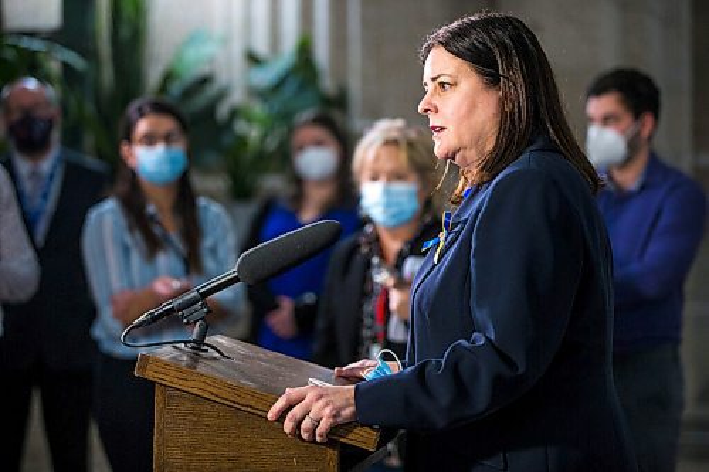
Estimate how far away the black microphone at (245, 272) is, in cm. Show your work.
Edge pixels: (130, 326), (341, 225)
Real size across the line of sight ≈ 41.2 cm
Apparent size = √((341 − 130)² + (326 − 225)²) = 234 px
Focal length ≈ 2570 px
Distance from the camera = focal length × real size / apparent size = 2570 × 41.2 / 234 = 452.5 cm
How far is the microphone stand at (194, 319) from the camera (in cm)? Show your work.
Edge pixels: (195, 294), (194, 350)
Real size across the line of sight ≈ 9.9 cm
Apparent size = √((195 − 194)² + (350 − 294)²) = 56 px
Distance from the camera = focal length × real size / apparent size = 2570 × 9.9 / 56 = 454.3 cm
